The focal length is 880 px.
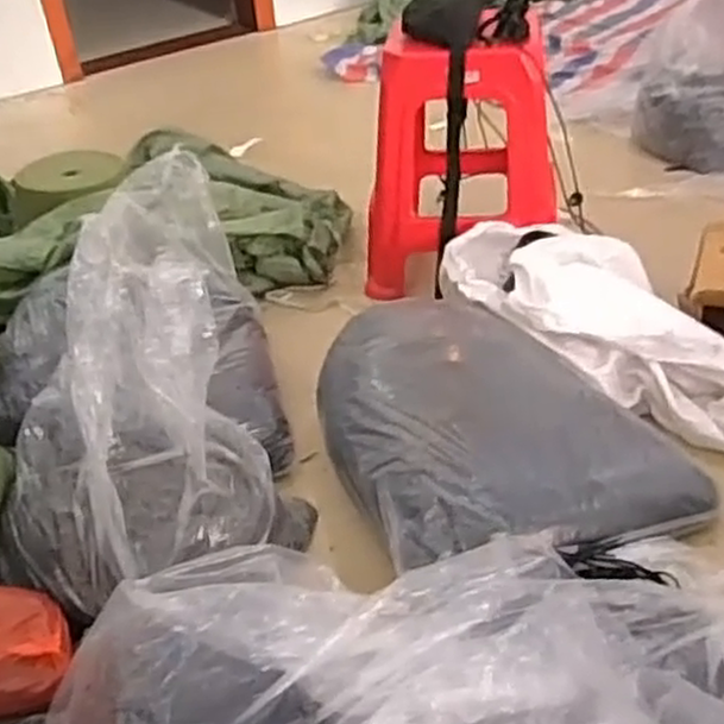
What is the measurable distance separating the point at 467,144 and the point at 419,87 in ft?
1.500

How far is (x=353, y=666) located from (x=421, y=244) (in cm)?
108.5

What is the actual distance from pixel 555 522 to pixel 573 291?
46.7cm

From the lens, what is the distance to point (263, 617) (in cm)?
98.2

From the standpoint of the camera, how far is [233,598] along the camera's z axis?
0.986m

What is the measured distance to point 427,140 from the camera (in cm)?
209.1

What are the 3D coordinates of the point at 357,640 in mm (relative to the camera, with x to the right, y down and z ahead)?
(-5, 309, 948)

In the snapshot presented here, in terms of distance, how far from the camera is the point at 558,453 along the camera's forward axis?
1.200 metres

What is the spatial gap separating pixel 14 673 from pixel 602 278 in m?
1.074

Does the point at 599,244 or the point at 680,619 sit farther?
the point at 599,244

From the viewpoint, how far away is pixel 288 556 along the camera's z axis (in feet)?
3.679

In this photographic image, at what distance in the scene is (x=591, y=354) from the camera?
1.478 metres

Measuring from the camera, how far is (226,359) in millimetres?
1582

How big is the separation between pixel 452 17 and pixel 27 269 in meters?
0.935

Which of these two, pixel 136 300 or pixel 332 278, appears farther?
pixel 332 278

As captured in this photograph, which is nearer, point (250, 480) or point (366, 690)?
point (366, 690)

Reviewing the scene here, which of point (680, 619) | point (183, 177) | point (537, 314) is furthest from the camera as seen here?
point (183, 177)

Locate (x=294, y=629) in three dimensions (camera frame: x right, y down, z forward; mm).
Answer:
(-78, 307, 980)

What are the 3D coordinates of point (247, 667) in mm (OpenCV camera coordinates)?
(-126, 338, 937)

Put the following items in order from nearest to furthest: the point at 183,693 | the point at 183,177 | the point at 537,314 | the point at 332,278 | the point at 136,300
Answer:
the point at 183,693 < the point at 136,300 < the point at 537,314 < the point at 183,177 < the point at 332,278

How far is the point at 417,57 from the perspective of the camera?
5.743 ft

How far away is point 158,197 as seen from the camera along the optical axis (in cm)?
167.6

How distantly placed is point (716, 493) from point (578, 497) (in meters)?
0.263
